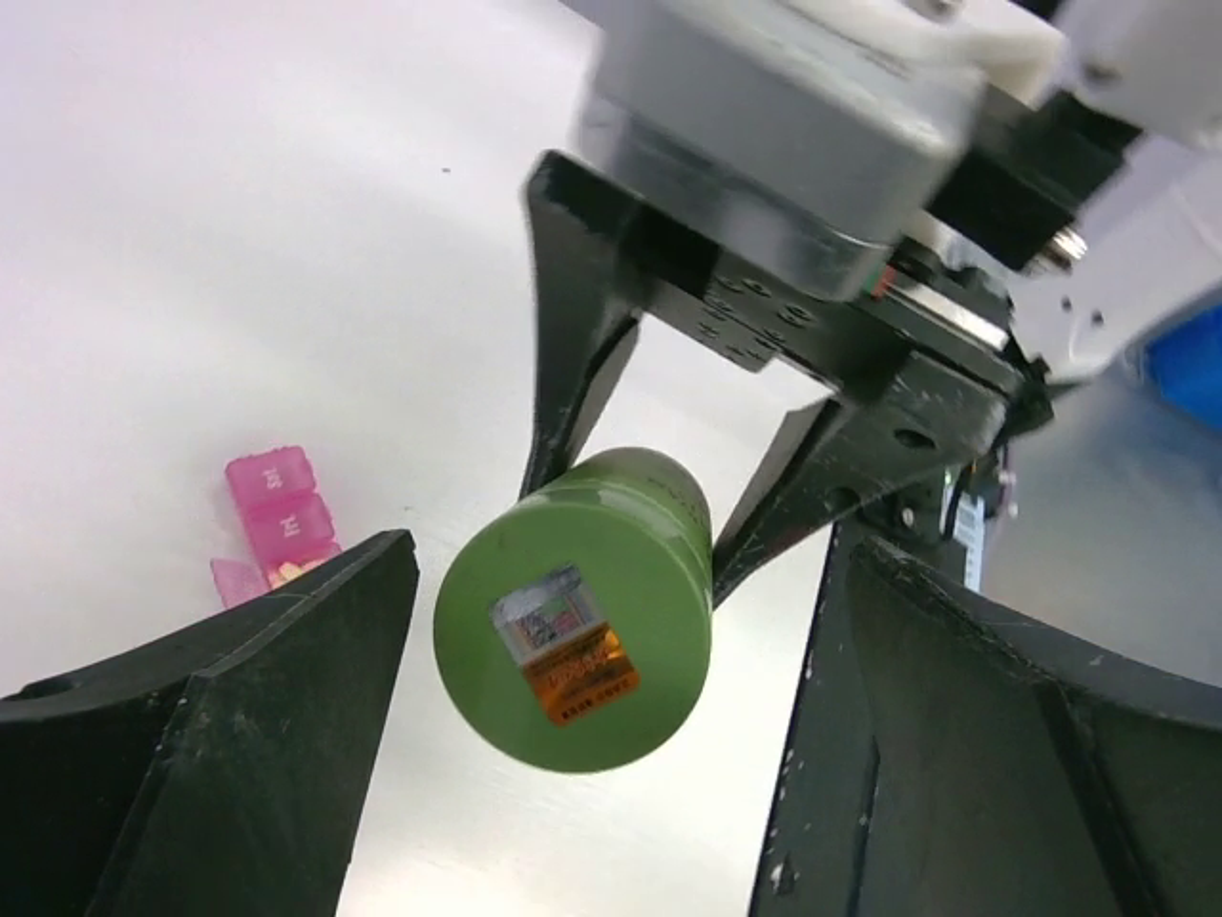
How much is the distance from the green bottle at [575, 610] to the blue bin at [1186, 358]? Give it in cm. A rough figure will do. approximately 87 cm
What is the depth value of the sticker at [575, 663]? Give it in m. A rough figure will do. approximately 0.13 m
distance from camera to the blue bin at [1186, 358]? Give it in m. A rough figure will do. approximately 0.76 m
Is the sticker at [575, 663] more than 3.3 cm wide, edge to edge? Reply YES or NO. NO
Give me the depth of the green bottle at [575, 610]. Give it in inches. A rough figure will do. approximately 5 in
